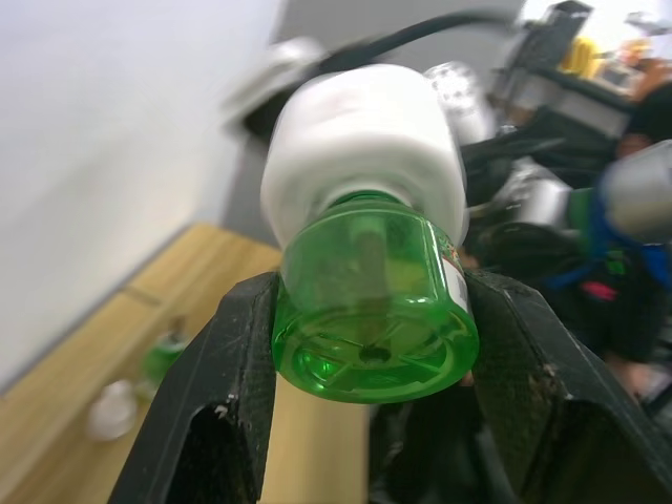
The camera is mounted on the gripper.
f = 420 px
> Give an estimate of the distance between the small white cap seen at x=110, y=411 and the translucent green bottle seen at x=369, y=312.
roughly 32.2 cm
> The small white cap seen at x=110, y=411 is how far from the camera?
Close to 31.6 cm.
> Let me check the distance from the spot at x=329, y=324 to the spot at x=402, y=282.
About 1.5 cm, straight-line.
> Would you say the translucent green bottle seen at x=369, y=312 lies more than 20 cm from where the camera is? (yes/no)
No
